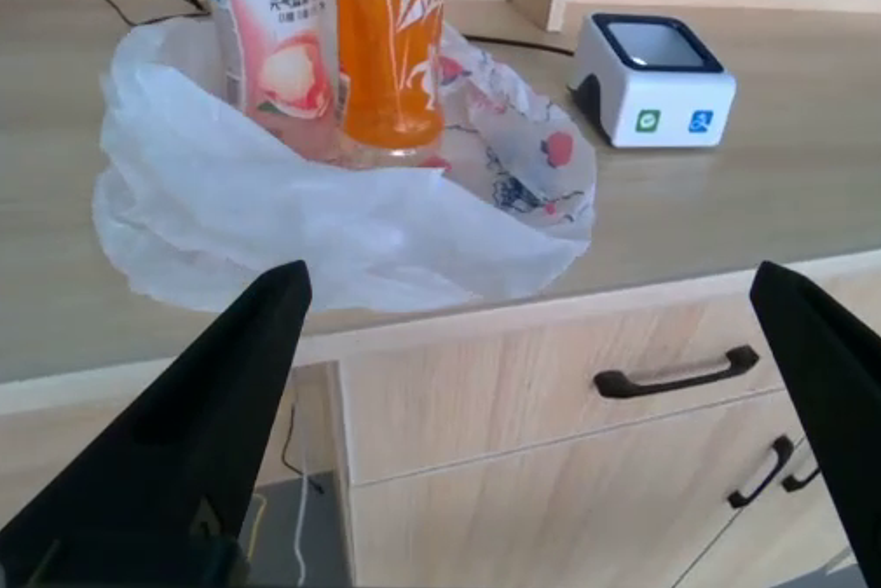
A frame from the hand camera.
Query: Would the left-right distance between the white barcode scanner and the orange bottle at pixel (391, 6) start shrinking if the white barcode scanner rolled toward the left of the picture?
Result: Yes
Query: Turn the picture a quarter turn clockwise: would the white barcode scanner be above or below the orange bottle at pixel (391, 6)?
Result: Below
